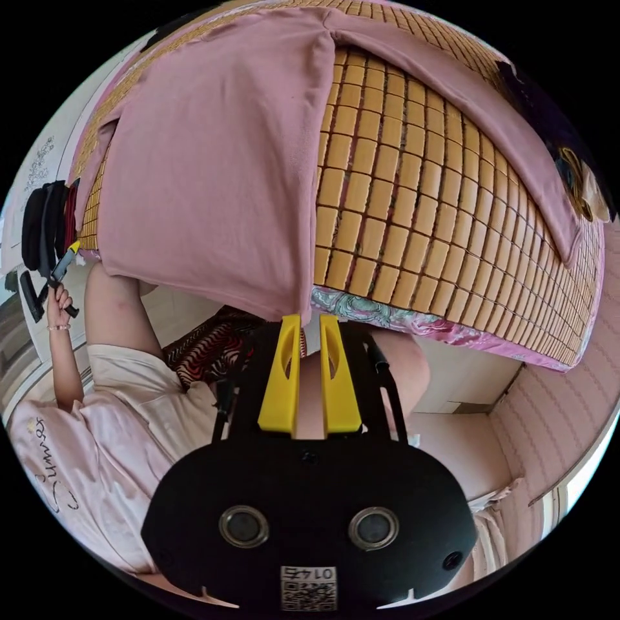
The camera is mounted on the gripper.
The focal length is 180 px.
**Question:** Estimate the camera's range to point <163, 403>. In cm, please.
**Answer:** It's roughly 24.7 cm from the lens.

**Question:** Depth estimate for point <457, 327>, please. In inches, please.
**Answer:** Around 7.7 in.

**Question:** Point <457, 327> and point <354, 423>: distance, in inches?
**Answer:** roughly 8.9 in

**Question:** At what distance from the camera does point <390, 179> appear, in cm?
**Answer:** 14.3 cm or so.

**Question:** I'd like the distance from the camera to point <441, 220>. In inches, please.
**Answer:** About 5.8 in.

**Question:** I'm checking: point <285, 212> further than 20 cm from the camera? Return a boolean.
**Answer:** false

